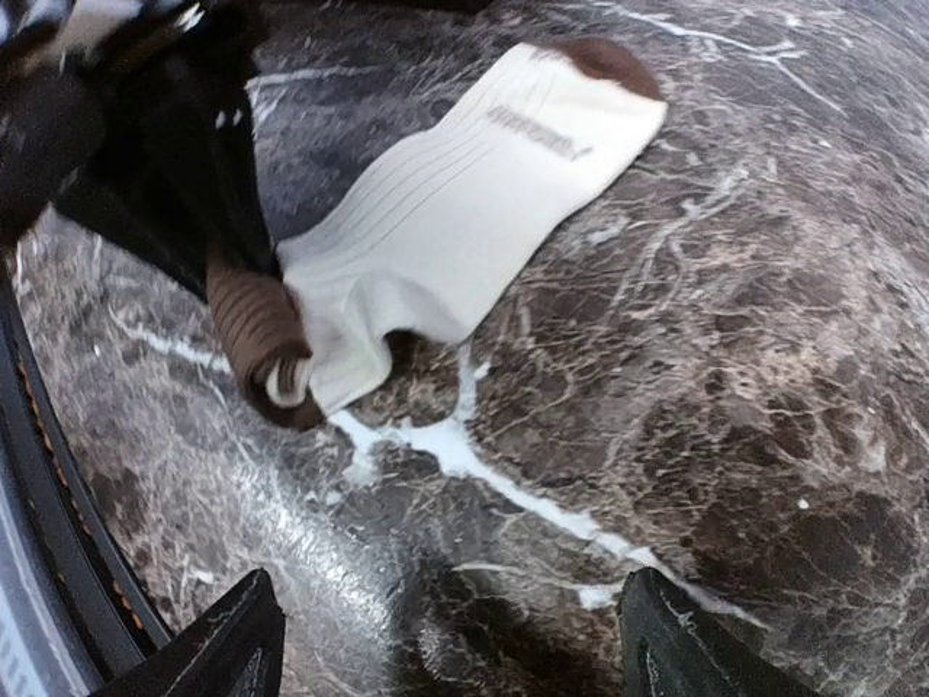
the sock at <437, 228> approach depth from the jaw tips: 0.105m
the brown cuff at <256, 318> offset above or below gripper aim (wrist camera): 0.035m up
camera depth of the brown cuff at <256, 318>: 0.141m
